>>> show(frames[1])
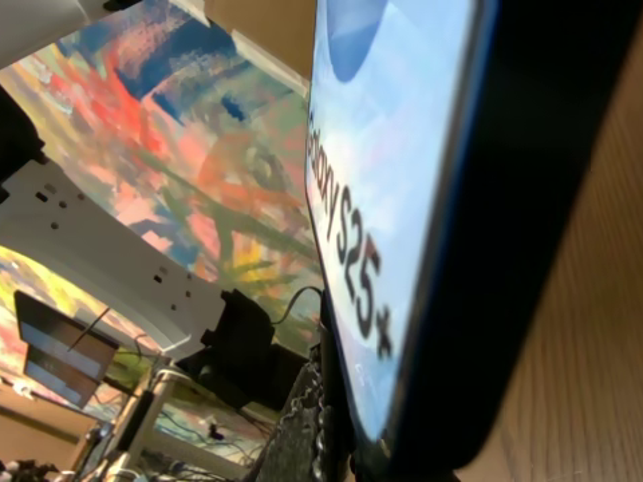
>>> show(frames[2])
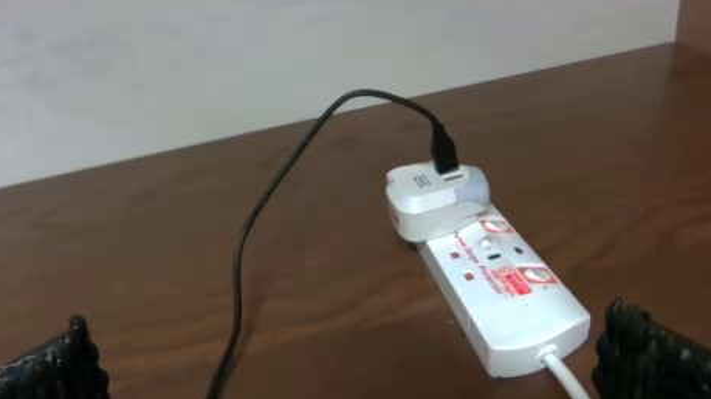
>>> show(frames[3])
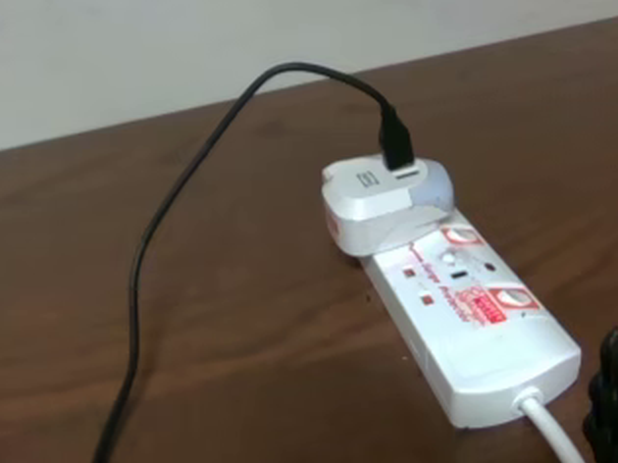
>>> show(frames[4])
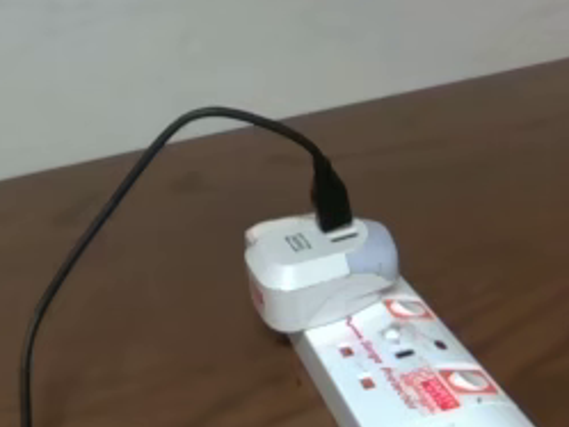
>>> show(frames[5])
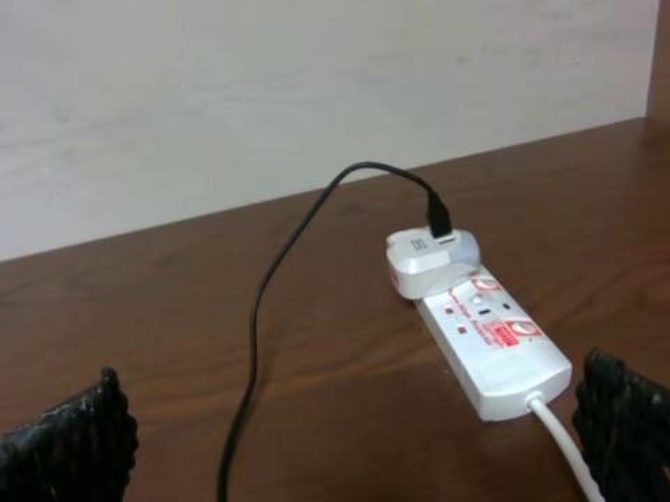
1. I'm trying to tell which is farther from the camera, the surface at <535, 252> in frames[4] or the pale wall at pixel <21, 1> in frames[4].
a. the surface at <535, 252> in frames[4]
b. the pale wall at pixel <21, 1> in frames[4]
b.
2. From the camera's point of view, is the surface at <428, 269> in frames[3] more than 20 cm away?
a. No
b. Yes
b.
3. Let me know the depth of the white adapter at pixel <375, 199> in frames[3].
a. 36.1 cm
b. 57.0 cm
a.
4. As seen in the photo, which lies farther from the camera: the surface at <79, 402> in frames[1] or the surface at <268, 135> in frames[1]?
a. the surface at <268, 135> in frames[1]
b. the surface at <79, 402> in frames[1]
b.
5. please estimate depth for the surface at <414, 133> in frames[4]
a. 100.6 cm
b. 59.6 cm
b.
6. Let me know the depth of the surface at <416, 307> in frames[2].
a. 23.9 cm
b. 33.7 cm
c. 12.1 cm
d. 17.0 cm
b.
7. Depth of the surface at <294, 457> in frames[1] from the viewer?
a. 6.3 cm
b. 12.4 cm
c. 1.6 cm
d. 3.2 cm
a.
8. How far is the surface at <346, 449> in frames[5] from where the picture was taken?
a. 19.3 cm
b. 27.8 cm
b.
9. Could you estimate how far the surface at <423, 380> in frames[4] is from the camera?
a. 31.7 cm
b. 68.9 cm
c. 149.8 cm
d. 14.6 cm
a.
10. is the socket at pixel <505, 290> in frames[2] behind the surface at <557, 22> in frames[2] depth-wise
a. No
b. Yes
a.
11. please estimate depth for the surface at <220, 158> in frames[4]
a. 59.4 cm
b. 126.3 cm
a.
